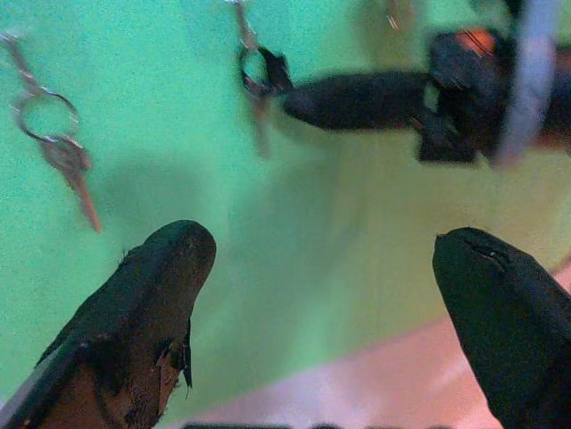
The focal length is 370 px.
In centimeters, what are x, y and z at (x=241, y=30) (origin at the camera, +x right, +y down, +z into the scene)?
(-2.3, -8.9, 17.6)

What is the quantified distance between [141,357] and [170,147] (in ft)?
0.475

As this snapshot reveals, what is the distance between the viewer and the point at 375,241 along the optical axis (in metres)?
0.283

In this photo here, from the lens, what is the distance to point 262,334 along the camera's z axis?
28.8 centimetres

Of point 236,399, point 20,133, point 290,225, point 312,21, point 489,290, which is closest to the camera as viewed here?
point 489,290

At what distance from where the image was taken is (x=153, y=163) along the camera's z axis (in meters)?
0.191

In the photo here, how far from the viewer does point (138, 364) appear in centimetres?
6.4

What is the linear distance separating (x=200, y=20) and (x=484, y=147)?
0.450ft

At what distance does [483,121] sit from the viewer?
13.8cm

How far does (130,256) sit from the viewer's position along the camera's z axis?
80mm

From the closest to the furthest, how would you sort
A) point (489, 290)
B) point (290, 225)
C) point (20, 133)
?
point (489, 290), point (20, 133), point (290, 225)

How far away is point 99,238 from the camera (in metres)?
0.199

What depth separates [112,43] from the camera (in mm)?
160

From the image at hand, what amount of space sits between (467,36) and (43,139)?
18.4 cm

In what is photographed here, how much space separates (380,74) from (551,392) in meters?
0.136

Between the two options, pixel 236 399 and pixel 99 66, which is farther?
pixel 236 399

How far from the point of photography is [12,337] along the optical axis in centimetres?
20.9

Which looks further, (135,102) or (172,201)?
(172,201)

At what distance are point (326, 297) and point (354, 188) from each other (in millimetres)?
97

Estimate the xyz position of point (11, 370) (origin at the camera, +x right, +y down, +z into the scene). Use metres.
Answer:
(-0.168, 0.095, 0.219)

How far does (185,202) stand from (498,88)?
0.528 feet

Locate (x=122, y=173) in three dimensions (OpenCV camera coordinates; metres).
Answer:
(-0.086, -0.021, 0.188)

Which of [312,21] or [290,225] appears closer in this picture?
[312,21]
